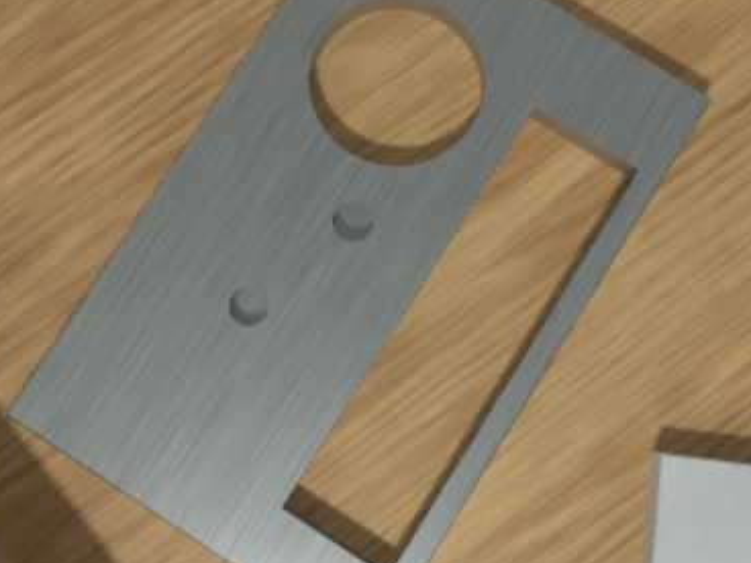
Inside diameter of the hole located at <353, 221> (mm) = 10
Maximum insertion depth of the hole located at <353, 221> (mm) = 7
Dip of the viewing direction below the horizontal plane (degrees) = 84
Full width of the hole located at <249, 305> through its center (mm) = 9
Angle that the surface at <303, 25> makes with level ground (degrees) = 0
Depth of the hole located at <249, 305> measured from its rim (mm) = 5
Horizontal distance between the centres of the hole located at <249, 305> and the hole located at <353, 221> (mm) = 31
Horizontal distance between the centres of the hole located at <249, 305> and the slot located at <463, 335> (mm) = 50
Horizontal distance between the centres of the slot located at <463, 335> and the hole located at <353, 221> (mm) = 37
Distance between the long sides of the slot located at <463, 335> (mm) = 29
